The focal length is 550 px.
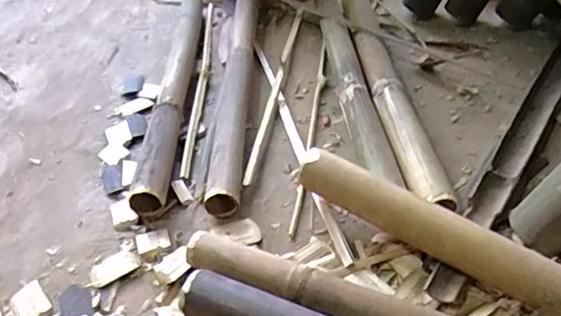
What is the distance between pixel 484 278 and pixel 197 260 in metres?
0.32

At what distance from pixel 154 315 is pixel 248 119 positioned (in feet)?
1.24

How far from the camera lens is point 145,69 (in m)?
1.05

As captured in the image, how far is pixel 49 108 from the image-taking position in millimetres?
977

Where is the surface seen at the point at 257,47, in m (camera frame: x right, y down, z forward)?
(-0.045, -0.213, 1.068)

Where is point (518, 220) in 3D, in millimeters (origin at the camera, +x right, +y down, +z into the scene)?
(290, 77, 693)

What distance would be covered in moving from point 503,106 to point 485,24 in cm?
27.0

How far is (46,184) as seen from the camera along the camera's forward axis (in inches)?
32.13

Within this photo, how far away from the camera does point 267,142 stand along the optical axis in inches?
34.38

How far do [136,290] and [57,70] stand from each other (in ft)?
2.00

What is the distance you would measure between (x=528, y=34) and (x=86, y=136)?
0.83 metres

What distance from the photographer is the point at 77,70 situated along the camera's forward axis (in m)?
1.09

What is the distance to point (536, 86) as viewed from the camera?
903 mm

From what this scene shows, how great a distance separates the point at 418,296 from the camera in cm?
64.5

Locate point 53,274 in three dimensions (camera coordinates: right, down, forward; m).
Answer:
(-0.293, 0.150, 0.686)

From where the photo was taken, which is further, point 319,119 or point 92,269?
point 319,119

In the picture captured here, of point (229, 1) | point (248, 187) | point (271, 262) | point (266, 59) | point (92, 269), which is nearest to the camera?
point (271, 262)

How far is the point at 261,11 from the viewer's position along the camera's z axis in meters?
1.19

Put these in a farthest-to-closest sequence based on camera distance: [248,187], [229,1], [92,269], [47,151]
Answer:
[229,1]
[47,151]
[248,187]
[92,269]

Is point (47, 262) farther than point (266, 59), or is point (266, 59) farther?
point (266, 59)

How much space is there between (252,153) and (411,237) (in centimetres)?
28.8

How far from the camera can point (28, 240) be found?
28.79 inches

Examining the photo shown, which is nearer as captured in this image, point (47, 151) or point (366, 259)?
point (366, 259)
